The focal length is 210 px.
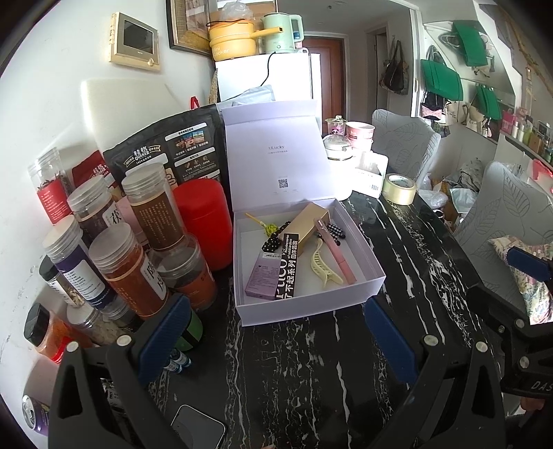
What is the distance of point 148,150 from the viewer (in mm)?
316

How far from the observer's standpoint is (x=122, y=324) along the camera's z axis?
21.8 cm

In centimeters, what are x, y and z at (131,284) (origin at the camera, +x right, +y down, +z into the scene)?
(-15.1, 5.3, 18.1)

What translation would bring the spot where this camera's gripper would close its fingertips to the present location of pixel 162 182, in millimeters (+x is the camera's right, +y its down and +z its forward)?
(-134, -95, 90)

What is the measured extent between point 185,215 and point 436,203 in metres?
1.977

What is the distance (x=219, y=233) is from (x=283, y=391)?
0.860 ft

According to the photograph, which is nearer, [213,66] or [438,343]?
[438,343]

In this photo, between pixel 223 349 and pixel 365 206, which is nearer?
pixel 223 349

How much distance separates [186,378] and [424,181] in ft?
7.598

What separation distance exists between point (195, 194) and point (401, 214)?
48.0 cm

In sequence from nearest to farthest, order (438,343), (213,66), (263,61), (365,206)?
1. (438,343)
2. (365,206)
3. (263,61)
4. (213,66)

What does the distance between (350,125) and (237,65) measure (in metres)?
0.670

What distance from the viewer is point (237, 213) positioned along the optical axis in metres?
0.429

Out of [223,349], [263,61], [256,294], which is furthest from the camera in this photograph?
[263,61]

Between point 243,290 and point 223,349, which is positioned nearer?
point 223,349

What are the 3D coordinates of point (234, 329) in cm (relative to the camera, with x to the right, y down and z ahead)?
(-6.2, 14.6, 29.5)

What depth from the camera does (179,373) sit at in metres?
0.237

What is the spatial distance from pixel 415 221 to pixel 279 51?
3.112 ft

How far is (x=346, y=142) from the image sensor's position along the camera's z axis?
0.449 m

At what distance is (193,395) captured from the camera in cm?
21.3

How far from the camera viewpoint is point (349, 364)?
0.782ft

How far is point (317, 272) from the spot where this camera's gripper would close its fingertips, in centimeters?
23.7

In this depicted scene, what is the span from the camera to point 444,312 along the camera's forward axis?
26.4 cm

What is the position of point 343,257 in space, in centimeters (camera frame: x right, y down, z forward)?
(11.4, 4.1, 34.3)

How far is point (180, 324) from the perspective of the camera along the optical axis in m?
0.094

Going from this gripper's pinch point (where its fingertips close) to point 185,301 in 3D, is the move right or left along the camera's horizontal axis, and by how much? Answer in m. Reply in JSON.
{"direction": "left", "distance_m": 0.048}

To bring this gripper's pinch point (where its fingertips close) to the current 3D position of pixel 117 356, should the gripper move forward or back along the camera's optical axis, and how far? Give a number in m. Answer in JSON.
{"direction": "back", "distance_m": 0.078}
